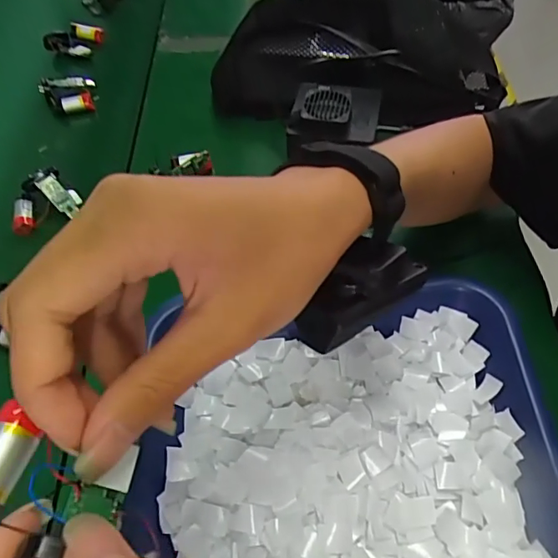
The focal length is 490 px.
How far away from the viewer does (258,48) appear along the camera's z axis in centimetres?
46.8

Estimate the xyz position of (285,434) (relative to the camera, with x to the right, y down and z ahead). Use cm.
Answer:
(0.4, 9.7, 30.9)

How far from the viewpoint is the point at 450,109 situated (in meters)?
0.485

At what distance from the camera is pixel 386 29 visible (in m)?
0.512

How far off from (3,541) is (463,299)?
293mm

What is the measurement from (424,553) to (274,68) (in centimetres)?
42.4

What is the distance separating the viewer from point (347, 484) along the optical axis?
0.951ft

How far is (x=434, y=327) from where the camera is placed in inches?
13.66

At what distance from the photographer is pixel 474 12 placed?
962 mm

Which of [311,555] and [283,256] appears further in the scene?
[311,555]

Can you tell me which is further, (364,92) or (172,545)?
(364,92)

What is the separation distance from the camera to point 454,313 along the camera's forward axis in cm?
34.3

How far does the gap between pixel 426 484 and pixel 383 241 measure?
16.1 centimetres

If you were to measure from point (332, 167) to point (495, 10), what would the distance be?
100.8 centimetres

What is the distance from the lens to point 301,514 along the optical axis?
0.929 ft

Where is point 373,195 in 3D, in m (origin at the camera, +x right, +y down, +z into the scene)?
(0.040, -0.035, 0.207)

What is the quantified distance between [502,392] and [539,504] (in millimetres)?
66

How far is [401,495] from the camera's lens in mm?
287

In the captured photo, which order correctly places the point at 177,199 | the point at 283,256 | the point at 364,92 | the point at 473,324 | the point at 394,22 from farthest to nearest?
the point at 394,22, the point at 364,92, the point at 473,324, the point at 283,256, the point at 177,199

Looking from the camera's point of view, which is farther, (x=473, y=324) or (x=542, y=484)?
(x=473, y=324)

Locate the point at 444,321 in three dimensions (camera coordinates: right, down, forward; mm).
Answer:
(118, 30, 344)

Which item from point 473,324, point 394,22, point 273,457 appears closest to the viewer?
point 273,457

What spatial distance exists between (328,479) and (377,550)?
0.147ft
